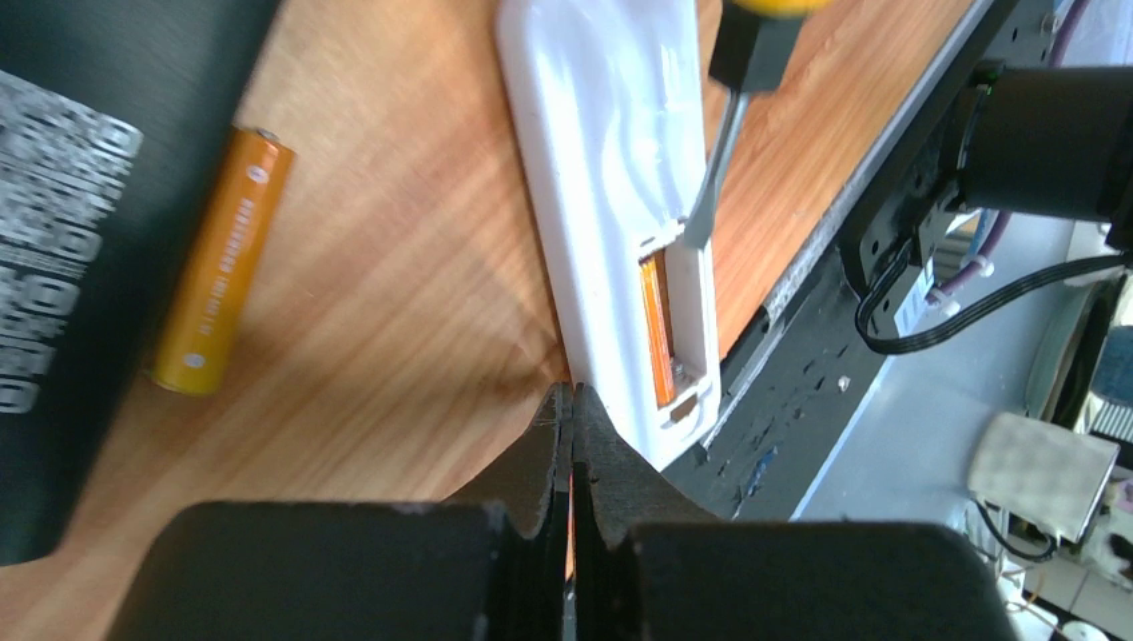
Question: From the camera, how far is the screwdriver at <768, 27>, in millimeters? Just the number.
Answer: 86

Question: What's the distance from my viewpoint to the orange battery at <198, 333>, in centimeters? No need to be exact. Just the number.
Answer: 9

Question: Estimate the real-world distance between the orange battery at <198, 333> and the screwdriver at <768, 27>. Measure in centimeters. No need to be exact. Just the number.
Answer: 10

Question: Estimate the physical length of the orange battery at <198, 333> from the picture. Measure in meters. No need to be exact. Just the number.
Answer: 0.04

